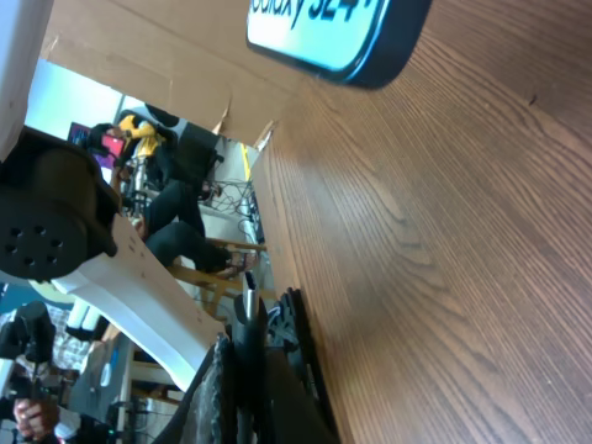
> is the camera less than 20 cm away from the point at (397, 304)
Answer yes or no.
No.
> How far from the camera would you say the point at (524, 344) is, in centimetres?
About 32 cm.
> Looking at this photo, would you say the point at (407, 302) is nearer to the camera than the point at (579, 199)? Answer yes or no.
No.
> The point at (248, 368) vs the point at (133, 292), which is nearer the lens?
The point at (248, 368).
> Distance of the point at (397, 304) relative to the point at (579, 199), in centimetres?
About 19 cm.
